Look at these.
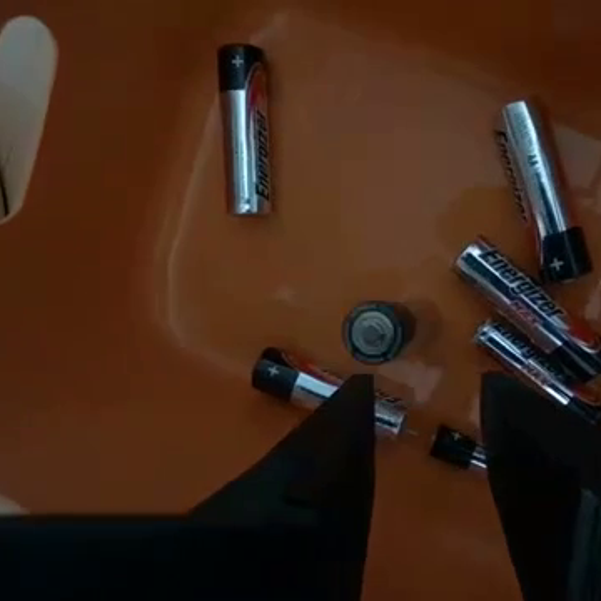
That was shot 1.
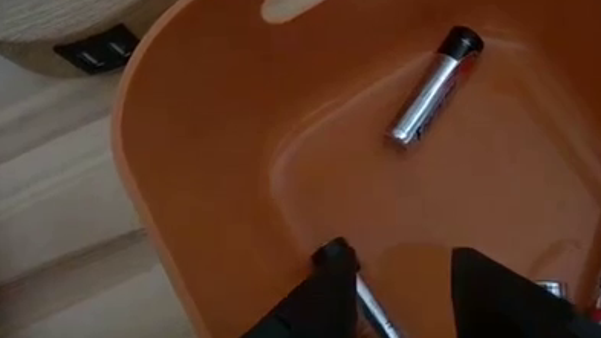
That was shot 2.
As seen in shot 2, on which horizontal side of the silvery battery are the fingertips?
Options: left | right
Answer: left
